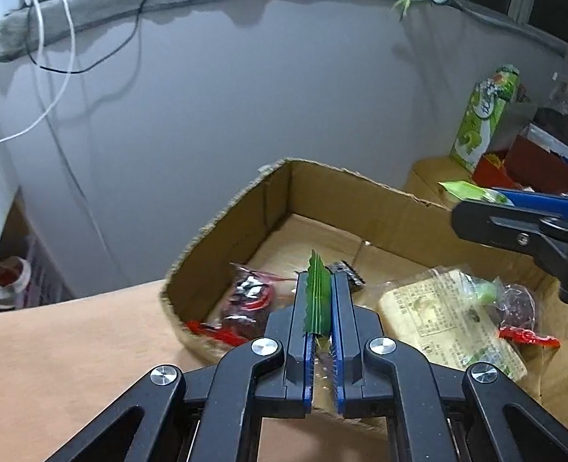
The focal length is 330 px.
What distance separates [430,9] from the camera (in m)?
0.514

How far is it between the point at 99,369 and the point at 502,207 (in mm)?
259

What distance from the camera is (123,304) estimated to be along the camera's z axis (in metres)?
0.229

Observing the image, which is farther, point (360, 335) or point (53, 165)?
point (53, 165)

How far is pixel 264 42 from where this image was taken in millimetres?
493

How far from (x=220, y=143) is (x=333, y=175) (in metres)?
0.404

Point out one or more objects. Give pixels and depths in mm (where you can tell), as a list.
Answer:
- open cardboard box [382, 206]: 256 mm
- green carton [485, 116]: 701 mm
- pale cracker pack [450, 328]: 182 mm
- thin green wrapper [319, 297]: 100 mm
- tan table cloth [36, 366]

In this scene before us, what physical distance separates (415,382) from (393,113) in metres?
0.730

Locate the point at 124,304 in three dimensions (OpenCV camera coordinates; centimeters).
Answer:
(-12.5, 5.9, 22.9)

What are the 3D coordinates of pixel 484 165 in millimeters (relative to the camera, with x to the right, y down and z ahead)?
(529, -166, 735)

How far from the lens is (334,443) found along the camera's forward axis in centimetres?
17.2

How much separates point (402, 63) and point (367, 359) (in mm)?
692

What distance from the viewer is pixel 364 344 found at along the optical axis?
8.2 centimetres

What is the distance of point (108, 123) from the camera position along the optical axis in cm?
50.2

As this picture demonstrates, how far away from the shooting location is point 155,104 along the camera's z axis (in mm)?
510

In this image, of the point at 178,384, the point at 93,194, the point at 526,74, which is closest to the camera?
the point at 178,384

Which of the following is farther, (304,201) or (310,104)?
(310,104)

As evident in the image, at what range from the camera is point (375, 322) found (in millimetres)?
92
